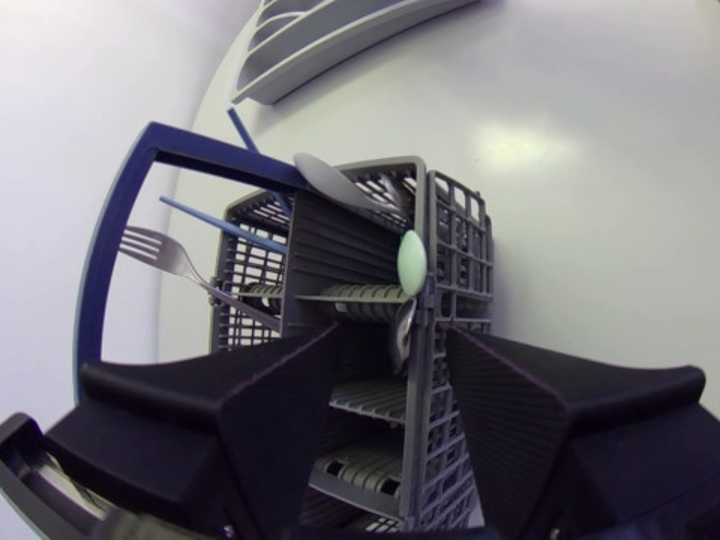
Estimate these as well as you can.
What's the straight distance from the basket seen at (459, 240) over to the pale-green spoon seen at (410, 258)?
They're about 4.6 cm apart.
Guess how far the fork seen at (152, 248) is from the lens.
Maybe 20.3 cm.
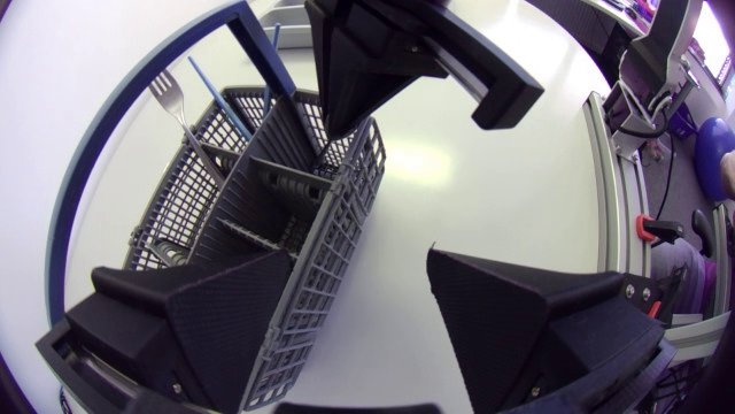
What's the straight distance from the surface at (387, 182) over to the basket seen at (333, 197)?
They're about 12.8 cm apart.
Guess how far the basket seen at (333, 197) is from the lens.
Maybe 15.9 cm.
